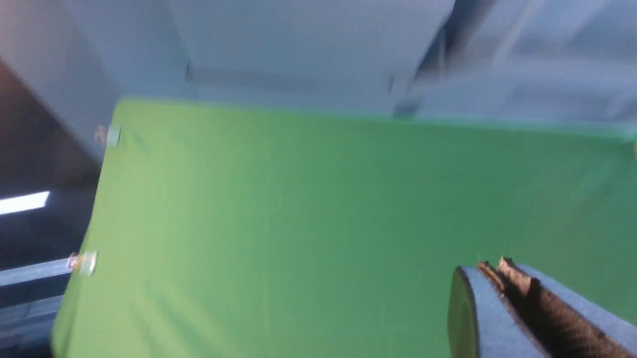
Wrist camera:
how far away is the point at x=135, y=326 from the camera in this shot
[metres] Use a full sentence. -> Looking through the camera, the point at x=135, y=326 is about 0.689 m away.
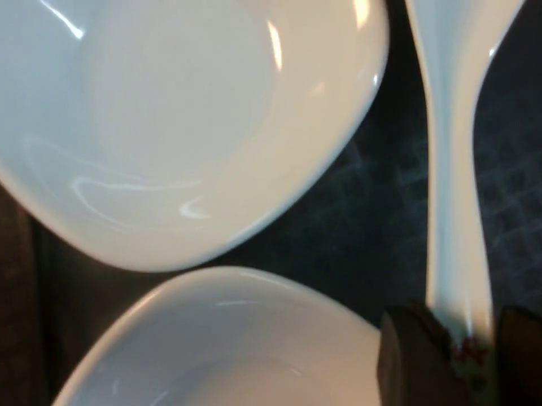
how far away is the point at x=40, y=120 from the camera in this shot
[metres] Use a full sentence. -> Looking through the camera, the point at x=40, y=120 is about 0.181 m away.
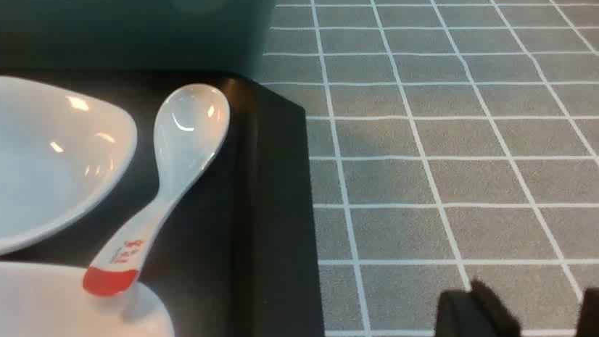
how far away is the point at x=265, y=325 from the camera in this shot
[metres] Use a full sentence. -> Looking through the camera, the point at x=265, y=325 is about 0.249 m away.
